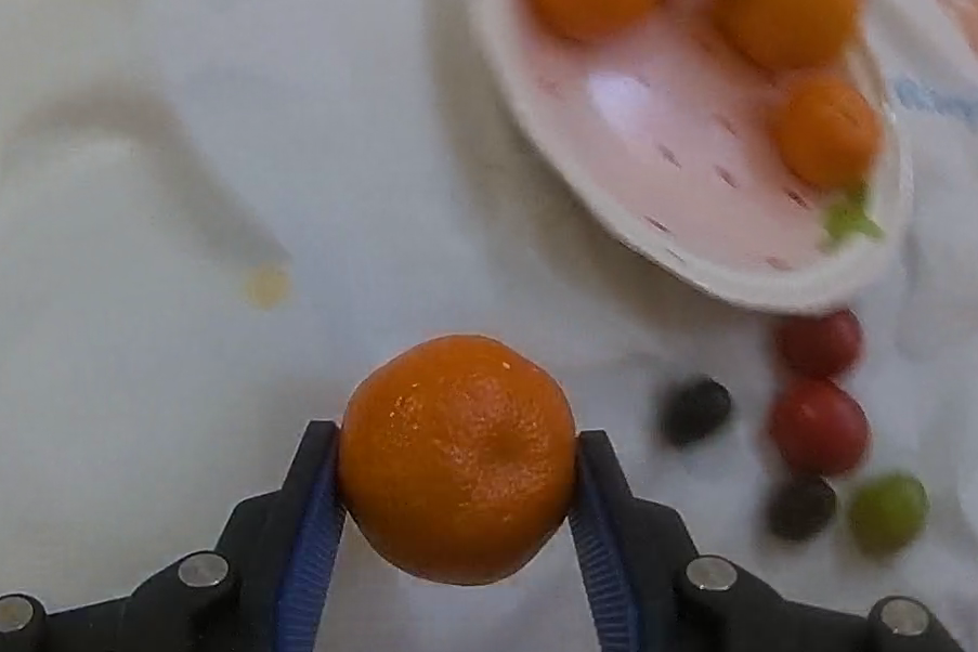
Operator: I'm wondering how far the pink plate @ (678, 222) is from the mandarin @ (456, 472). Answer in m. Leave out the unit.
Robot: 0.148
Operator: the mandarin how wide
Answer in m. Leave out the unit.
Robot: 0.039
Operator: Between the pink plate and the mandarin, which is at greater depth?
Robot: pink plate
